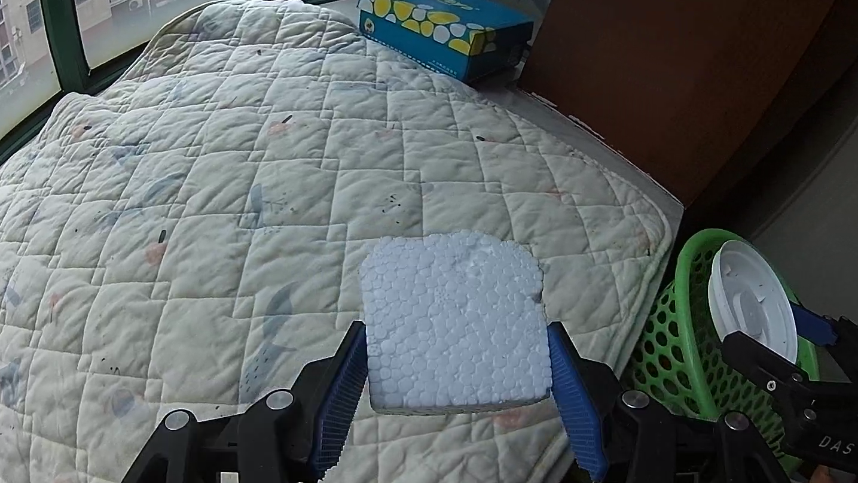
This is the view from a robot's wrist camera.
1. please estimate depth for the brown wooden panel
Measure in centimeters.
30.9 centimetres.
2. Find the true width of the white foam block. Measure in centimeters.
5.9 centimetres.
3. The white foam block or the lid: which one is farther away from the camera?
The lid.
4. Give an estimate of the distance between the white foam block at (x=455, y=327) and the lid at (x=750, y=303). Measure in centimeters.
19.8 centimetres.
